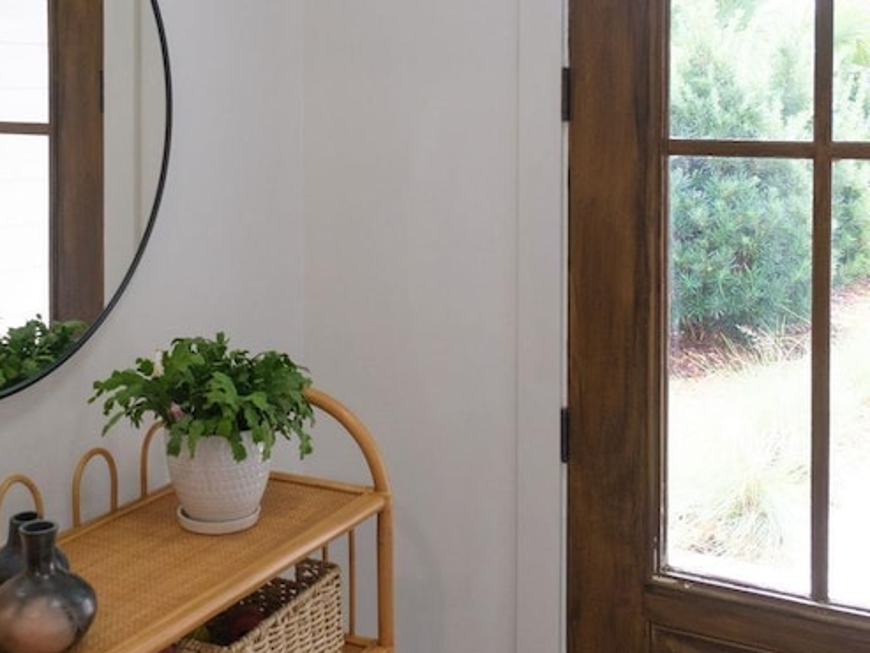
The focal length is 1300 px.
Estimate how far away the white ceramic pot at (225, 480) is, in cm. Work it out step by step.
Endpoints: (169, 474), (269, 474)
Real span ≈ 13.9 cm
Span in the image = 269 − 169 = 100 px
Distance = focal length × real span ÷ span in the image = 1300 × 13.9 ÷ 100 = 180.7 cm
